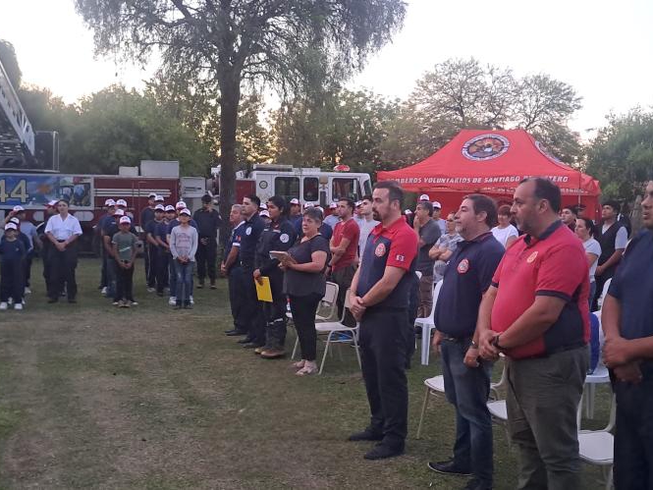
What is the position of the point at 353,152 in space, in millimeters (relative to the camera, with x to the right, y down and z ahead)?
(1455, -4881, 37306)

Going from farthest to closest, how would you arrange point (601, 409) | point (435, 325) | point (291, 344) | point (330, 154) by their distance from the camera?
point (330, 154)
point (291, 344)
point (601, 409)
point (435, 325)

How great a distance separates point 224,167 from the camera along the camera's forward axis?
17.9m

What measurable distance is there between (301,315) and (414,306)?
144cm

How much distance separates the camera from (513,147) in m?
16.4

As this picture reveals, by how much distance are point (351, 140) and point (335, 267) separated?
96.2ft

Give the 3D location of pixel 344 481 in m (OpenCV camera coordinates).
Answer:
(0.12, 1.58, 4.71)

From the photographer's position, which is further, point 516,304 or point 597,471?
point 597,471

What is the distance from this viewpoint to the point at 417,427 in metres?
5.79

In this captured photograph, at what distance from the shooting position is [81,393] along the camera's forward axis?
6.79 m

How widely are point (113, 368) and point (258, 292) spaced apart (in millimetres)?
1832

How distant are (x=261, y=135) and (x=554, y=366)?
2919 cm

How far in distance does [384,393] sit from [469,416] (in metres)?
0.98

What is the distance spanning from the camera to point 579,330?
133 inches

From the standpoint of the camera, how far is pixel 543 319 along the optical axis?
3.26 meters

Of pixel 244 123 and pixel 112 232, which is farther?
pixel 244 123

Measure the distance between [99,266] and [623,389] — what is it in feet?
56.6

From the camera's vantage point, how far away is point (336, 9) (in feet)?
58.5

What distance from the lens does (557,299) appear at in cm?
327

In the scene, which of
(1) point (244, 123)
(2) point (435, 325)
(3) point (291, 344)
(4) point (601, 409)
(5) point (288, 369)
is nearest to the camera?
(2) point (435, 325)

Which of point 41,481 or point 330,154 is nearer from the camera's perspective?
point 41,481

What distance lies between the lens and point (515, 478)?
15.6 feet

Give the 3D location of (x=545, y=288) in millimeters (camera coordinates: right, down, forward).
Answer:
(1022, 202, 3290)
